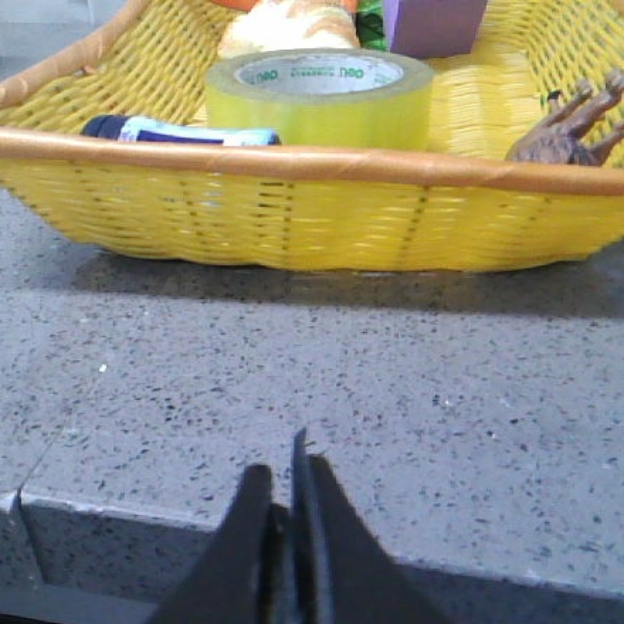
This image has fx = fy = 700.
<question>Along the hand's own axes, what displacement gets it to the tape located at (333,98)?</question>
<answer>Right: 0.021 metres, up: 0.056 metres, forward: 0.218 metres</answer>
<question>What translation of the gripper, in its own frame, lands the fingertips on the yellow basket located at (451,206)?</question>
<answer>Right: 0.057 metres, up: 0.024 metres, forward: 0.144 metres</answer>
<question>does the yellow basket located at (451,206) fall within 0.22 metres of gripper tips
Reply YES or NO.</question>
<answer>YES</answer>
